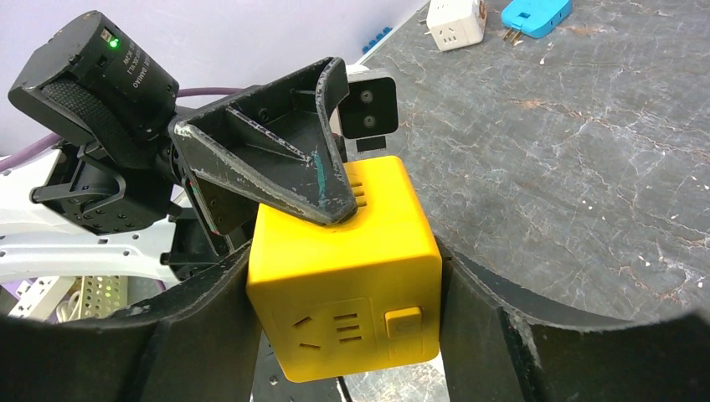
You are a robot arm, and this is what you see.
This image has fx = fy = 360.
The point at column 142, row 366 is how far from the camera? In centimetres, please. -> 5.7 cm
What depth does the camera see the point at column 54, row 244 at? In centimetres, please. -> 34.6 cm
Determine the distance from the point at column 54, row 244 to the point at column 151, row 302. In centimetres, please. -> 35.6 cm
Is the point at column 137, row 191 at a shallower depth than the point at column 297, row 105? -> No
Next, the distance between the point at column 142, row 366 and the point at column 167, row 197. In centimetres, please. -> 23.8 cm
Depth of the point at column 151, row 302 from the viewer? In centimetres, please. -> 8.4 cm
Is distance camera to the point at column 167, row 197 smaller than 20 cm? -> No
